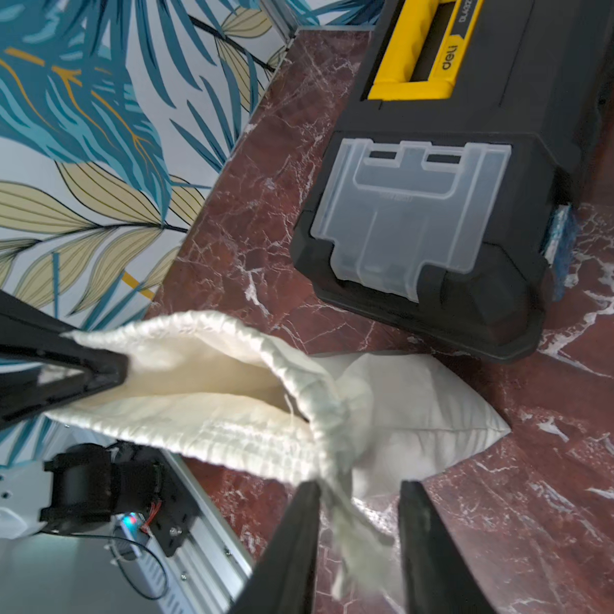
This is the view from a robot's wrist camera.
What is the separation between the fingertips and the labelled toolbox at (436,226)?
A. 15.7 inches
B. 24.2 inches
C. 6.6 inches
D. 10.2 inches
C
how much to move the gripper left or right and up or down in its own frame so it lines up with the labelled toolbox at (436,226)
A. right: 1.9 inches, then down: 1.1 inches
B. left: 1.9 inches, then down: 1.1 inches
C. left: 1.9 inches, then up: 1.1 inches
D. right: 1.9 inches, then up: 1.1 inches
D
